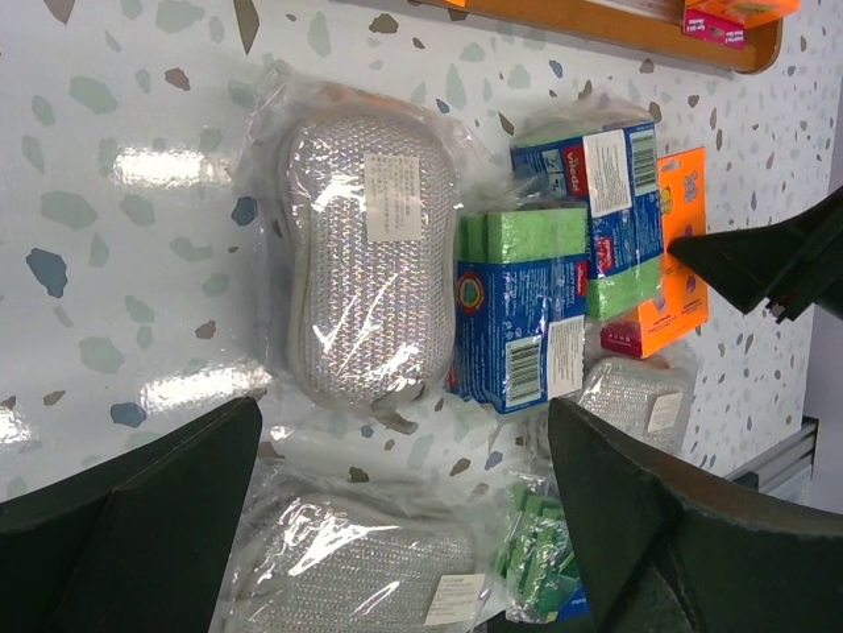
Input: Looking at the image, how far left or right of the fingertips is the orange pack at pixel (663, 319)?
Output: Something like 0.193 metres right.
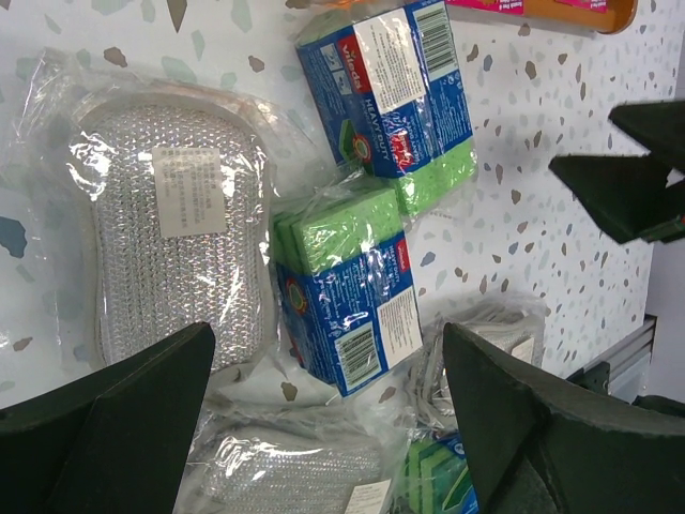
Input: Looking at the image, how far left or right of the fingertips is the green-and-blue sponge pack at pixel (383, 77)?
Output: Something like 0.029 metres right.
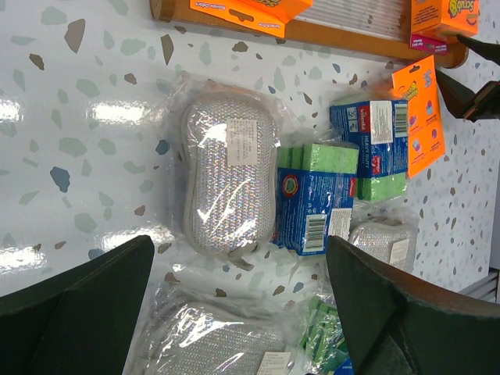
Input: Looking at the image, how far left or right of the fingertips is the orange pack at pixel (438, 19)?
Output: Something like 0.249 metres right.
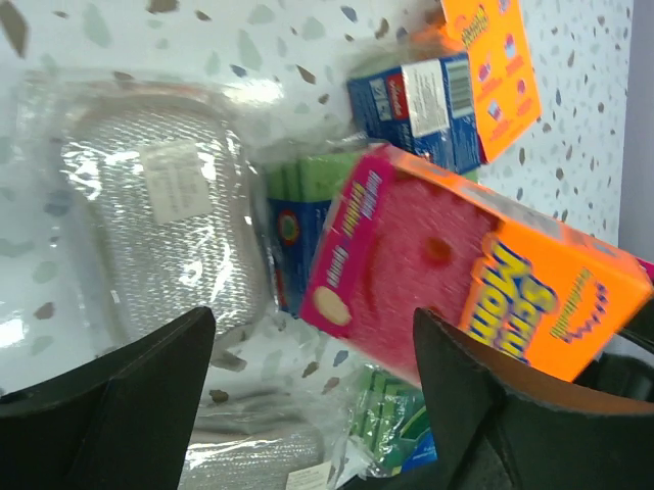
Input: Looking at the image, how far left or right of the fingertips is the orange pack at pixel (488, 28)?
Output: Something like 0.147 metres right.
